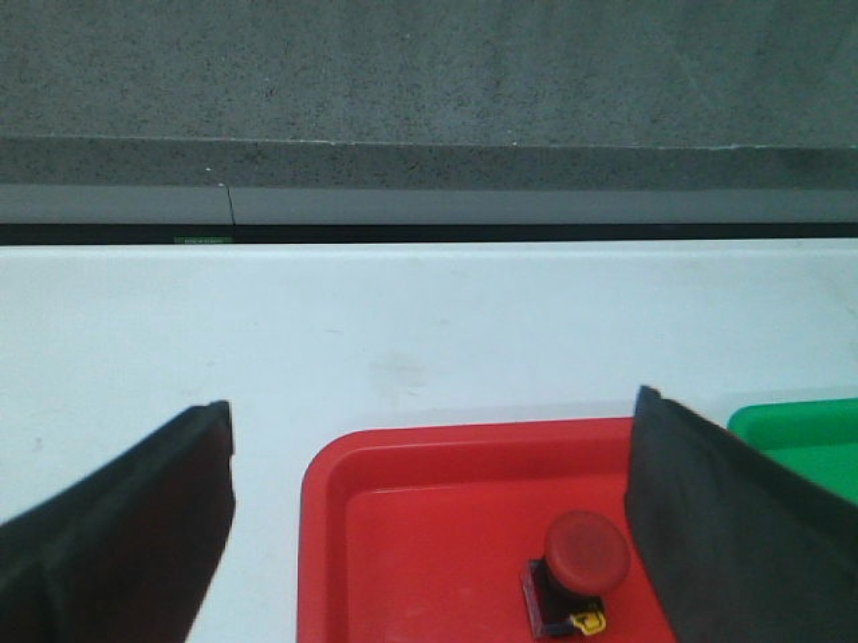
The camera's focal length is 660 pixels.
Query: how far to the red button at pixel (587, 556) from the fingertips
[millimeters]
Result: approximately 205 mm
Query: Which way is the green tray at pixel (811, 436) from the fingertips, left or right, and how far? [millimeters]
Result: 253 mm to the right
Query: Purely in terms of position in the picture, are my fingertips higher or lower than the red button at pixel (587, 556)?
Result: higher
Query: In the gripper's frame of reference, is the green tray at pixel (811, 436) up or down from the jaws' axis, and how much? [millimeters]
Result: 166 mm down
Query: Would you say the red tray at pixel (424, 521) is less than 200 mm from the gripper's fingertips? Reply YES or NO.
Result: NO
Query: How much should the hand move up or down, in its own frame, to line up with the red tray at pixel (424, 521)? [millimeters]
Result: 180 mm down
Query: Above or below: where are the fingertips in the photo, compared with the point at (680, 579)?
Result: above
